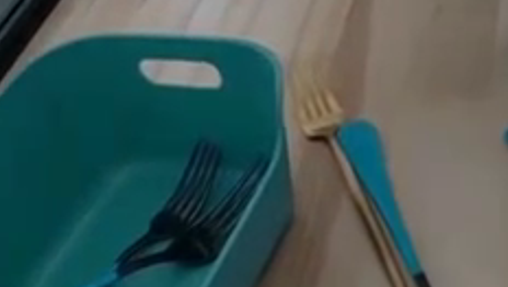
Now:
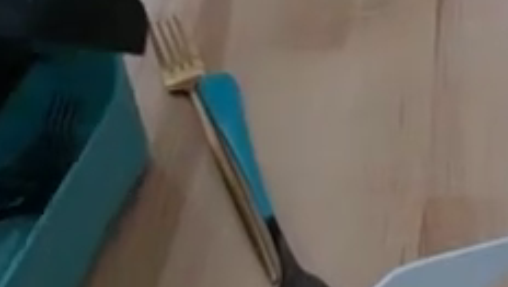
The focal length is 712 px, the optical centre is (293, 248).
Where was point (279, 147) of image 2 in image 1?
[422, 199]
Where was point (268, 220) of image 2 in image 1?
[416, 275]
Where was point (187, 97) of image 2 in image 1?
[326, 144]
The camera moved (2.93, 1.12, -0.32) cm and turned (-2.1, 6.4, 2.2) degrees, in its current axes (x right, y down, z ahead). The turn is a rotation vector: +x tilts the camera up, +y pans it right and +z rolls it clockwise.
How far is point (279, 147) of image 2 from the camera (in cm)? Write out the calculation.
Same point in image 1: (422, 199)
Lens distortion: small
Corrected for the turn = (422, 199) rotated by (2.1, -6.4, -2.2) degrees = (339, 170)
Parallax in x = 339 - 279 = 60 px
Pixels from centre = 339 - 293 = 46 px
Depth = (focal length * move right - pixels from centre * move ahead) / parallax = (712 * 2.93 - 46 * (-0.32)) / 60 = (2086.16 - (-14.72)) / 60 = 2100.88 / 60 = 35.0 cm
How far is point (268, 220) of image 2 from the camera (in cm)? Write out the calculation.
Same point in image 1: (416, 275)
Lens distortion: small
Corrected for the turn = (416, 275) rotated by (2.1, -6.4, -2.2) degrees = (336, 246)
Parallax in x = 336 - 268 = 68 px
Pixels from centre = 336 - 293 = 43 px
Depth = (focal length * move right - pixels from centre * move ahead) / parallax = (712 * 2.93 - 43 * (-0.32)) / 68 = (2086.16 - (-13.76)) / 68 = 2099.92 / 68 = 30.9 cm
